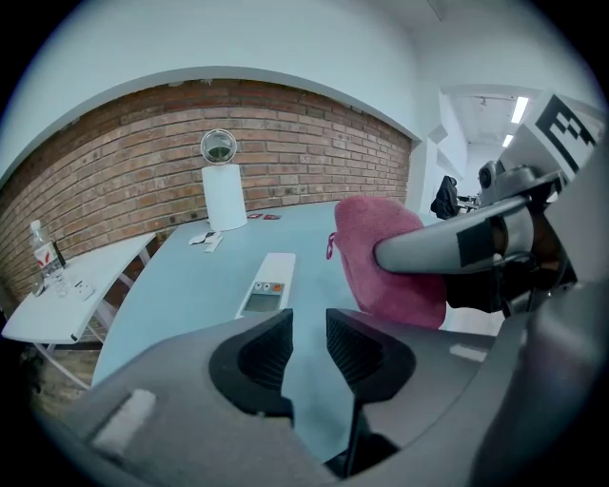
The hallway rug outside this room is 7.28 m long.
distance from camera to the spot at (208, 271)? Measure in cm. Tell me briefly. About 24.6cm.
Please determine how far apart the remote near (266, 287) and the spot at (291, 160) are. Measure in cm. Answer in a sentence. It's about 73.3cm.
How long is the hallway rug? 7.28 m
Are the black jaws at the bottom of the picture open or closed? The jaws are open, with a gap between them.
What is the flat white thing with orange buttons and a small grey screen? It is a remote control, like one for an air conditioner.
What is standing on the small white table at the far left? It is a clear plastic bottle with a red and white label.
